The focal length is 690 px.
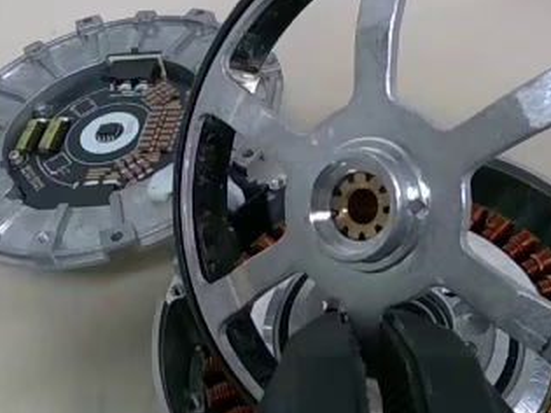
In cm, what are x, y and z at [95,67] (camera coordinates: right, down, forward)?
(-5.1, -3.9, 20.3)

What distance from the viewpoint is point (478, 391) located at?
0.070m

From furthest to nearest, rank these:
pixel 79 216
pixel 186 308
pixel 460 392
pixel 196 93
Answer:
1. pixel 79 216
2. pixel 186 308
3. pixel 196 93
4. pixel 460 392

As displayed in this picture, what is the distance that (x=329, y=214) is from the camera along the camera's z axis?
0.340 feet

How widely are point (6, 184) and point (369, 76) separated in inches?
4.27

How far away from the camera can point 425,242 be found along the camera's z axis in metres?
0.095

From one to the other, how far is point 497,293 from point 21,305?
0.131m

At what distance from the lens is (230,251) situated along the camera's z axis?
13.6 cm

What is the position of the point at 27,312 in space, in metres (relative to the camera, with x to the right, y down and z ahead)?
(-0.064, 0.027, 0.177)

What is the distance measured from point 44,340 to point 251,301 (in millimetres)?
79

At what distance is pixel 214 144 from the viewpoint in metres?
0.126

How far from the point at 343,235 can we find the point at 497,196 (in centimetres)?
6.5

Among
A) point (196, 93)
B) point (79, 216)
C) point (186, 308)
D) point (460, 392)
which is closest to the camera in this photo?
point (460, 392)

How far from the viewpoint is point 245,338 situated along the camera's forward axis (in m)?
0.123

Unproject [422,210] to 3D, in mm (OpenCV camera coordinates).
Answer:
(20, 1, 95)

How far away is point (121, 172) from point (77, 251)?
0.029 metres

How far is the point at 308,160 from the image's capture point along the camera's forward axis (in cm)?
10.4

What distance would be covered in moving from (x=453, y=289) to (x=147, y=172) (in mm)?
94

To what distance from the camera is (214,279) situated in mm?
126

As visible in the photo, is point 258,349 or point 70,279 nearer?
point 258,349

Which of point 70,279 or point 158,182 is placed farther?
point 70,279

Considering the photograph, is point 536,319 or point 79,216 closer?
point 536,319

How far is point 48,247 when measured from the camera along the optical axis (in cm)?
15.1
